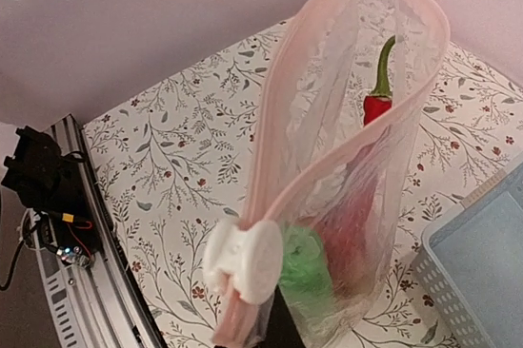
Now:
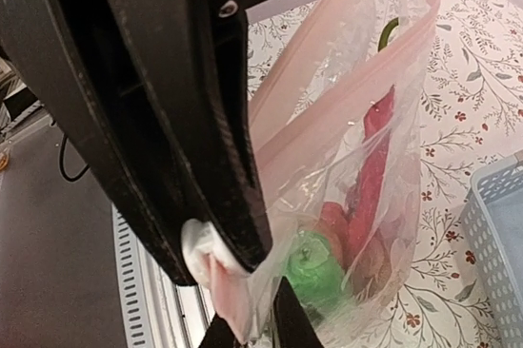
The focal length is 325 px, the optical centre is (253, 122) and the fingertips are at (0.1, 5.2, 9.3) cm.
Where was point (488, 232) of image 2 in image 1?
[437, 271]
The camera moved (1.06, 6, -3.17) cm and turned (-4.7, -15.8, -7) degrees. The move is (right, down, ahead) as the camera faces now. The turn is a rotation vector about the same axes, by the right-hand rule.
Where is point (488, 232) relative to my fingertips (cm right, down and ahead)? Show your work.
Match in image 1: (437, 271)
Lens distortion: too large to triangulate
Depth ≈ 23.6 cm
Right of the camera ≈ 21.9 cm
Down from the camera ≈ 10.3 cm
From the fingertips = (right, down, depth) − fingertips = (21.9, 10.3, 23.6) − (0.1, 5.2, 9.3) = (21.8, 5.1, 14.3) cm
If I closed now, would that point be between the fingertips? no
